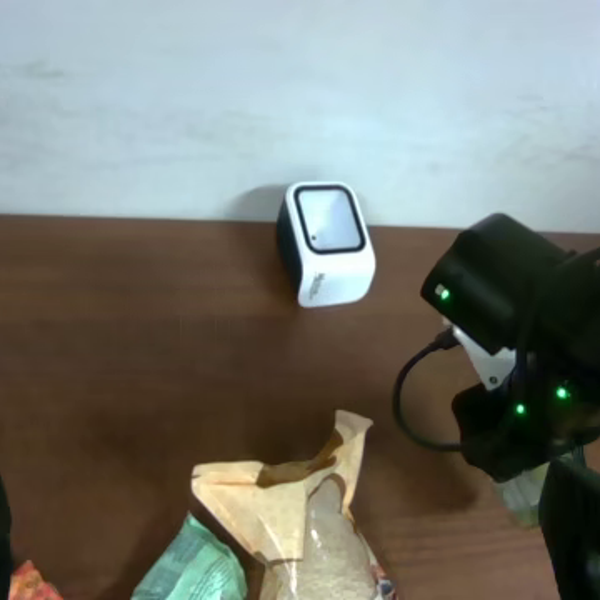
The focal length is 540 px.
How far do I shift left or right to line up with the pale green packet?
A) 6 cm to the left B) 6 cm to the right
A) 6 cm to the left
image from the wrist: is it up or down to get on the pale green packet
A) up B) down
B) down
How much more forward travel do the fingers need to be level with the pale green packet?
A) 18 cm B) 33 cm C) 60 cm D) 109 cm
A) 18 cm
